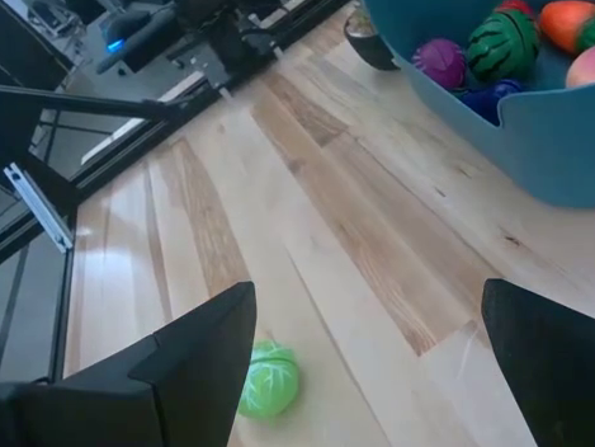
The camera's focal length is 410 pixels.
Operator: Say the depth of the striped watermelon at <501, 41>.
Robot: around 329 mm
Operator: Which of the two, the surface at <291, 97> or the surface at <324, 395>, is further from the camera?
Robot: the surface at <291, 97>
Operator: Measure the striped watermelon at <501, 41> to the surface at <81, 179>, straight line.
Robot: around 660 mm
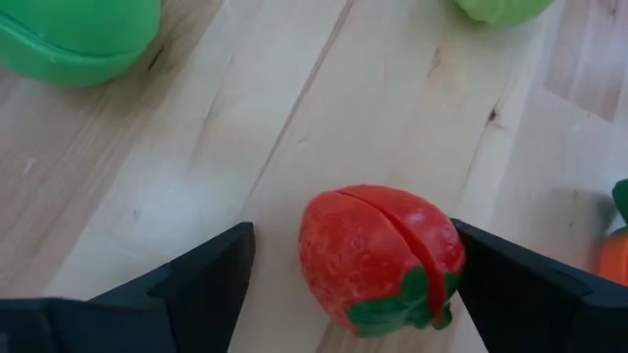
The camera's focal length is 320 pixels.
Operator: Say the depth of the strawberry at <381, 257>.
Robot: around 78 mm
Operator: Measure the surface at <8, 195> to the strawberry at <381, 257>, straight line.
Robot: around 121 mm
